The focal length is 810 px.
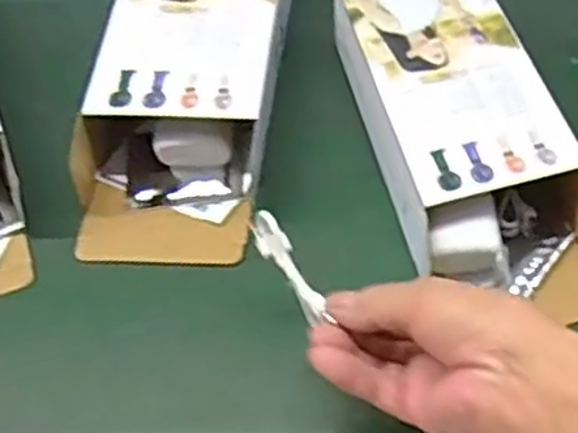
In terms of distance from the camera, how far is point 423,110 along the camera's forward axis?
0.468m

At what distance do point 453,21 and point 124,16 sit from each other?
0.200m

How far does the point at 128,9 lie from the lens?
1.769ft

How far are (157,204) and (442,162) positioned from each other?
0.178m

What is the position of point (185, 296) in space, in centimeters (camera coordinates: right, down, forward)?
(-5.5, 4.5, 46.9)

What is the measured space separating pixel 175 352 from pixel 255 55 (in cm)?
18.5

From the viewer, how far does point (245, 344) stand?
0.445 meters

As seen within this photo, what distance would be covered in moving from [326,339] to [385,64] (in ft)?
0.655

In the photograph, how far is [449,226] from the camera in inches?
17.59

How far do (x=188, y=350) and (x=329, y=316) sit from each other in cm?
10.4

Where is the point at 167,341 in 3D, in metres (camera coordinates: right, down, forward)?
(-0.063, 0.068, 0.454)

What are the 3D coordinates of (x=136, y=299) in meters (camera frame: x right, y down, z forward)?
(-0.081, 0.047, 0.474)

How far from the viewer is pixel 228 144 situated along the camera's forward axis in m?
0.513

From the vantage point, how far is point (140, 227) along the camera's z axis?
19.84 inches

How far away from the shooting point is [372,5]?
1.717 ft

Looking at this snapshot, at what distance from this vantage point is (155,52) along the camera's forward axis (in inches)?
20.31

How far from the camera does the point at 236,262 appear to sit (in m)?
0.475

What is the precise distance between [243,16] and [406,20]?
0.101 metres
